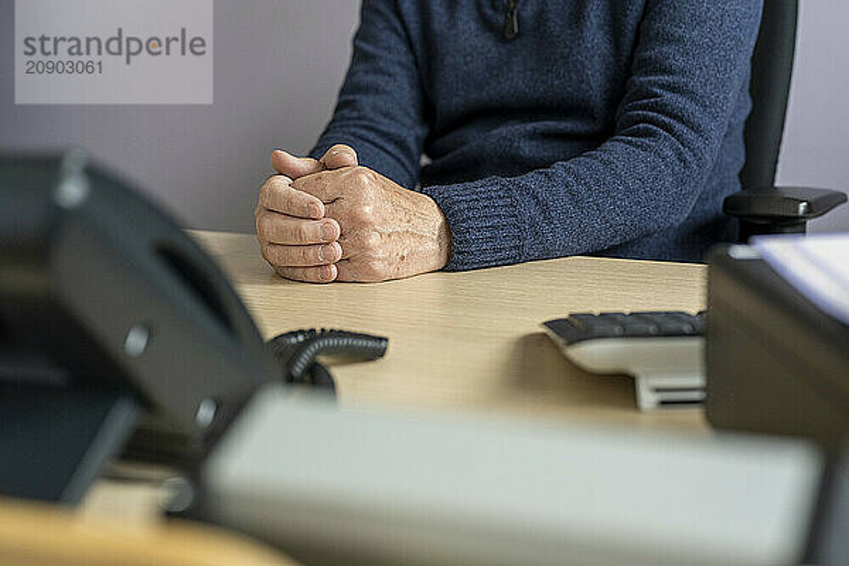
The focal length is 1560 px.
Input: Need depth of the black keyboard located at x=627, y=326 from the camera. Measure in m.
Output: 1.188 meters.
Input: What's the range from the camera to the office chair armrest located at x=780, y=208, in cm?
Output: 189.9 centimeters.
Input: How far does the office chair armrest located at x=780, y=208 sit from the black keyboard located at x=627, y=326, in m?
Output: 0.773 meters.
